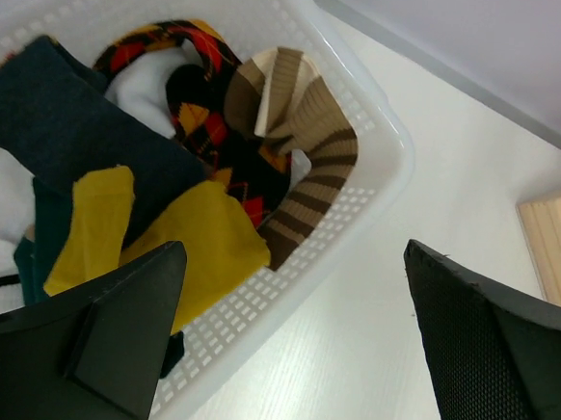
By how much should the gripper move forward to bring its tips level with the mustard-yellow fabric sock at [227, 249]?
about 2.1 inches
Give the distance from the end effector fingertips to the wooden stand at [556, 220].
about 16.3 inches
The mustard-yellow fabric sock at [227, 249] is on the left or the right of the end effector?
left
